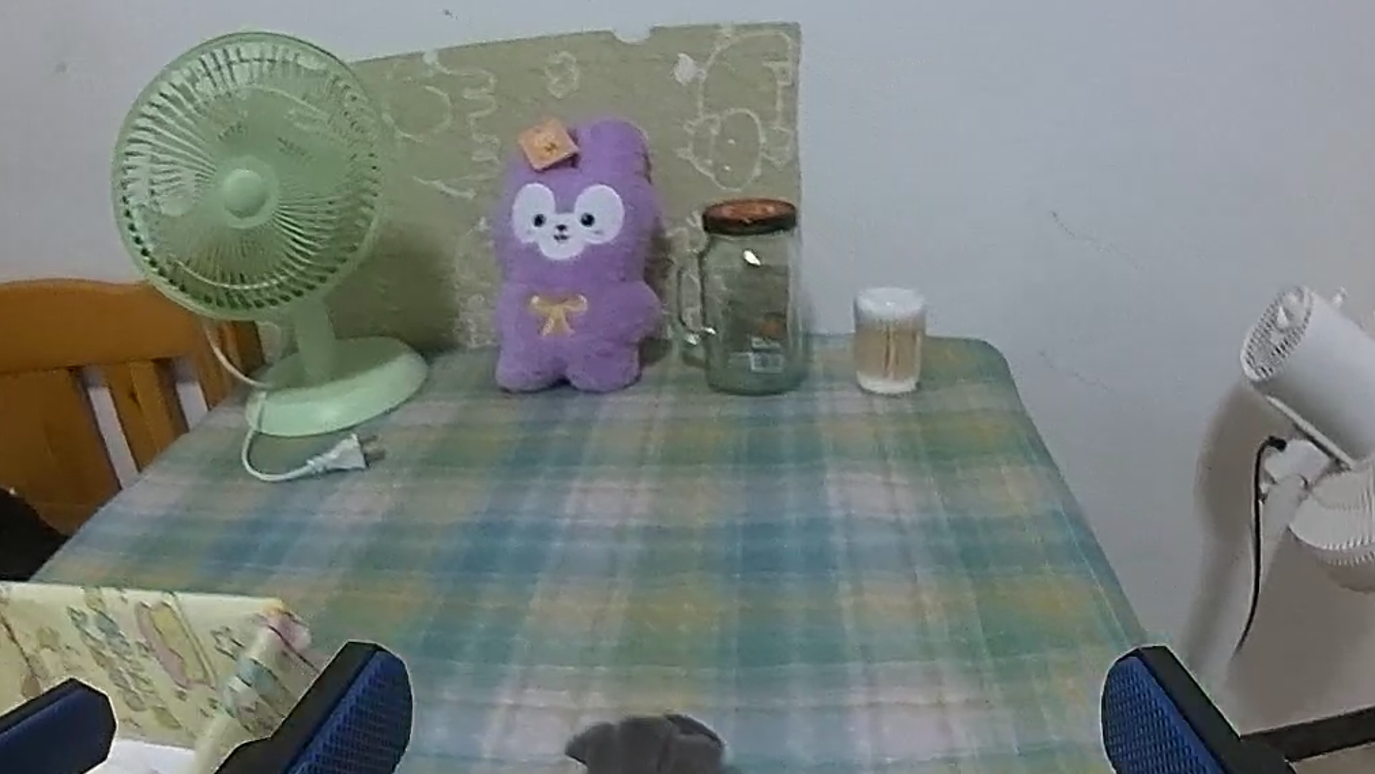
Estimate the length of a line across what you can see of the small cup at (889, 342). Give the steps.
Actual span ~ 8.3 cm
Endpoints: (888, 395), (891, 288)
Span in the image = sqrt((891 - 888)**2 + (395 - 288)**2) = 107 px
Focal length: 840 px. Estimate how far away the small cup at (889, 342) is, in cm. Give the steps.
Depth = focal length * actual span / span in the image = 840 * 8.3 / 107 = 65.2 cm
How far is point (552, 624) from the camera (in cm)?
41.6
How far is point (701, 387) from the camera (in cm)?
66.9
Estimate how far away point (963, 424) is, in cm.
59.9
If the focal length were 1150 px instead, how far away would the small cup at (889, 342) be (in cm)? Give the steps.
Depth = focal length * actual span / span in the image = 1150 * 8.3 / 107 = 89.2 cm
